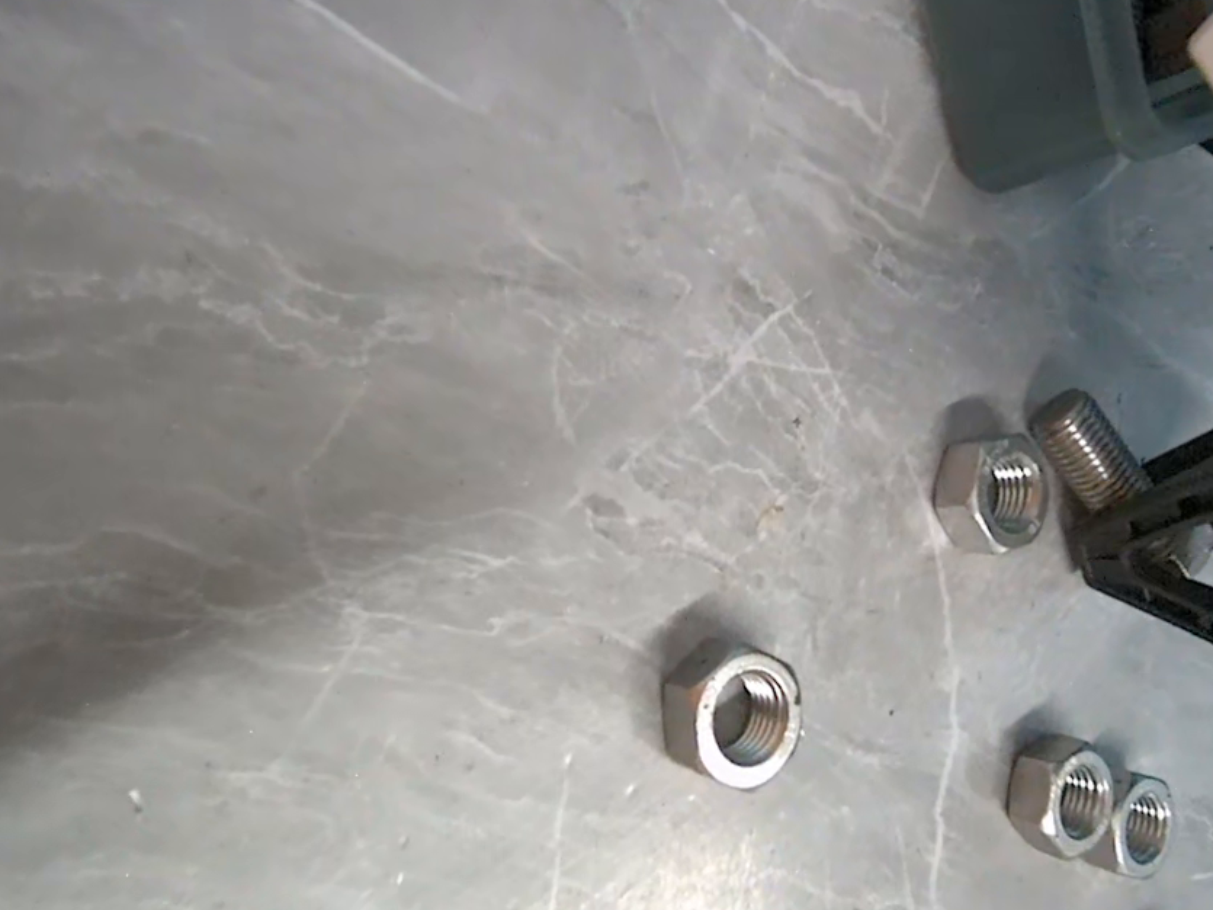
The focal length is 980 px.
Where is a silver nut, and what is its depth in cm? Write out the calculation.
Position in the image: (727, 686)
Edge pixels: (665, 679), (795, 744)
Span in pixels = sqrt((795 - 665)**2 + (744 - 679)**2) = 145 px
Real span ~ 2.7 cm
Depth = focal length * real span / span in pixels = 980 * 2.7 / 145 = 18.2 cm
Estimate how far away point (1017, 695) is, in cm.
23.3
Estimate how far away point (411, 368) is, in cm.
15.8
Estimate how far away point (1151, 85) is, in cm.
19.0
